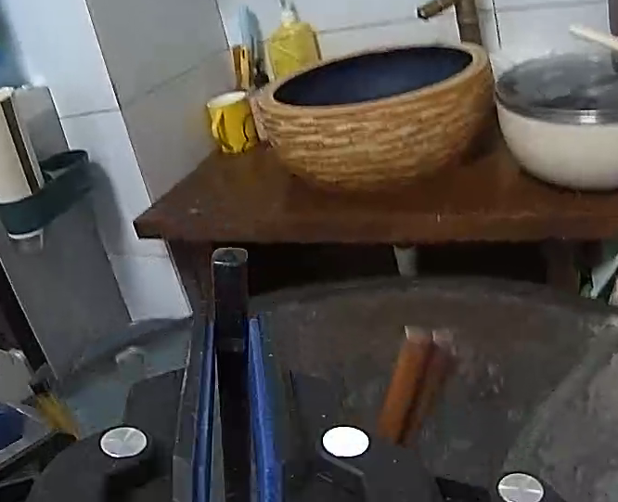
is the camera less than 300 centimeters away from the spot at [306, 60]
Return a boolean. True
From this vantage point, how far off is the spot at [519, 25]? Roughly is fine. It's about 98 centimeters away.
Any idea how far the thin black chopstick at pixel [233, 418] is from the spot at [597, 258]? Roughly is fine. 72 centimeters
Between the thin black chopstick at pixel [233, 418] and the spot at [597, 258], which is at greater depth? The spot at [597, 258].
